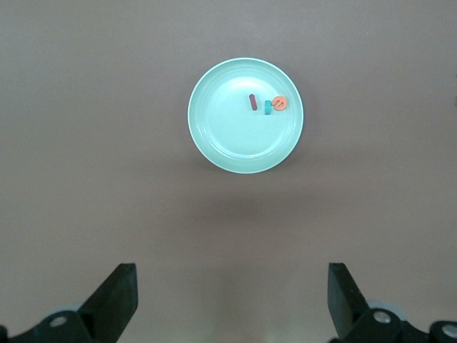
Input: how wide the green plate is? (in inches) No need to be exact.
Output: 8
Input: In this picture, how far from the camera is the green plate? (in inches) No need to be exact.
Output: 23
